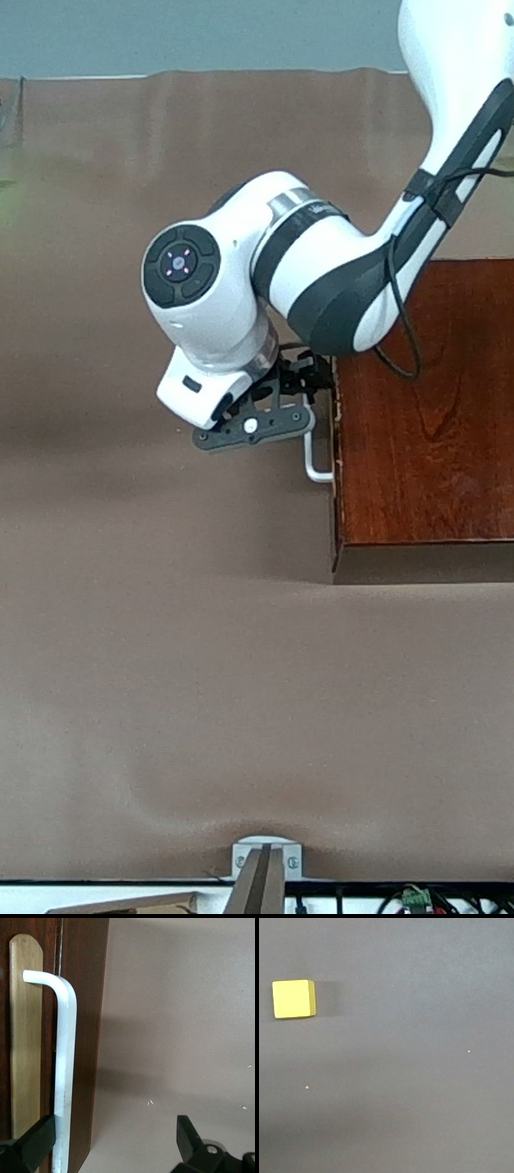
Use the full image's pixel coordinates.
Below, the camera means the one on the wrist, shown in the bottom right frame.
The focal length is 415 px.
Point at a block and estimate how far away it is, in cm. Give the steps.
Pixel: (292, 998)
Edges: (273, 1000), (316, 997)
Size in pixels = sqrt((316 - 273)^2 + (1000 - 997)^2) = 43 px
Actual size ≈ 5.7 cm
Distance = focal length * actual size / size in pixels = 415 * 5.7 / 43 = 55.0 cm
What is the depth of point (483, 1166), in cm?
62.4
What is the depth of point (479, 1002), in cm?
60.3
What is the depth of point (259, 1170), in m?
0.632
